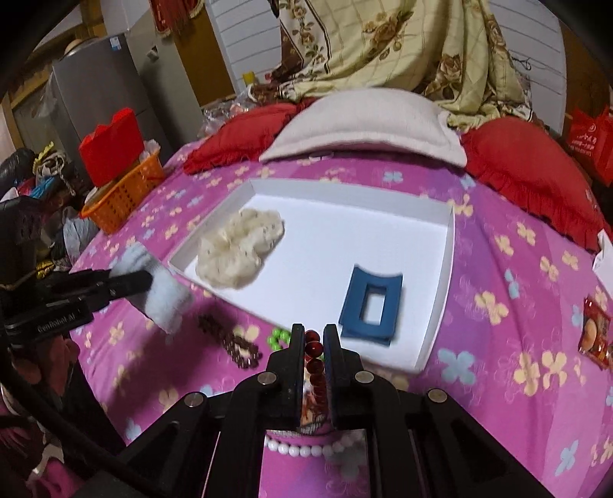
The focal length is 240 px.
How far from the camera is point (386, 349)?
0.196 m

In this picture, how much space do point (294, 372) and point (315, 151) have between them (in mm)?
483

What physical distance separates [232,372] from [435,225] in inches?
11.68

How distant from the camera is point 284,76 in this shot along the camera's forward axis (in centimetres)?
78.8

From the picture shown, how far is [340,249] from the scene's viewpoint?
28.1 cm

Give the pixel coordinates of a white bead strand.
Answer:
[307, 449]

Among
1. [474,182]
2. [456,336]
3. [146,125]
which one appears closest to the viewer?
[456,336]

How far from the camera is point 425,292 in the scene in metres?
0.221

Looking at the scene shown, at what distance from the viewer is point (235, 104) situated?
2.804ft

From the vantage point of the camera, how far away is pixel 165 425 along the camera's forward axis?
4.8cm

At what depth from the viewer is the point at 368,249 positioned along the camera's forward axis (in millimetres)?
273

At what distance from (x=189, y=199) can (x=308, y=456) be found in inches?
21.53

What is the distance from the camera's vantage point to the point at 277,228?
12.34 inches

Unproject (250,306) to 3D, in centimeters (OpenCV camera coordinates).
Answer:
(-6.5, 3.8, 25.8)

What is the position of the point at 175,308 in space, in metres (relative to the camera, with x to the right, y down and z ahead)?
(-0.109, 0.029, 0.170)

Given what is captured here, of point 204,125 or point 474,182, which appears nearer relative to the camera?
point 474,182

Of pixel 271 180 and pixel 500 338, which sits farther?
pixel 271 180

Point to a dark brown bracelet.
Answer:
[230,341]

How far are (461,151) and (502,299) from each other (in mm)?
278
